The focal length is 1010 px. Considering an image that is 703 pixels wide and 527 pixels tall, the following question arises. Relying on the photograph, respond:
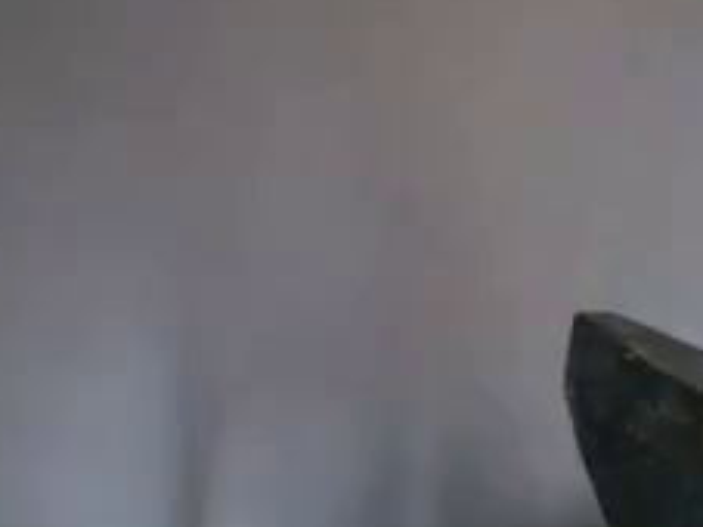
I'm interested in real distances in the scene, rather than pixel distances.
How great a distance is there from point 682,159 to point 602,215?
0.076 ft

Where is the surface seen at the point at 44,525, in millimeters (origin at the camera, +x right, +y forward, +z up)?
(-84, 271, -72)

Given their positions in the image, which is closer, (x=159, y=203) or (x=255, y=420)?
(x=159, y=203)

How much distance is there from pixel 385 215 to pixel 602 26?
6.7 cm

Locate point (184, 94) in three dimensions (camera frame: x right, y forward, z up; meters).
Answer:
(-0.040, 0.238, 0.040)

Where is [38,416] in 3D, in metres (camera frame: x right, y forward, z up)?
(-0.082, 0.259, -0.041)

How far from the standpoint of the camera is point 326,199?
25.5 cm

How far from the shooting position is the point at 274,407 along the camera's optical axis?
272 millimetres

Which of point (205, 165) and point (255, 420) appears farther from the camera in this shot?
point (255, 420)

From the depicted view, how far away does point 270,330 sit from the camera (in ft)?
0.86

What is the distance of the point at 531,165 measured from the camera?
0.861 feet

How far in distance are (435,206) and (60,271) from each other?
3.74 inches

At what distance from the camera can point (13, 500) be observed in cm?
26.6

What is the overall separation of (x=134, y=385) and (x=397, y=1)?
117 millimetres

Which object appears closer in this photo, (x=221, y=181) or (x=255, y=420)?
(x=221, y=181)

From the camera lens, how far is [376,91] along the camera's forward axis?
248 millimetres

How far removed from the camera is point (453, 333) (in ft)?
0.90

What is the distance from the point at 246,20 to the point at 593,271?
4.33 inches

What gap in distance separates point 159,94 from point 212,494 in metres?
0.11

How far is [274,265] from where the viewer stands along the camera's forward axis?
10.15 inches

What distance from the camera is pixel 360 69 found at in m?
0.24
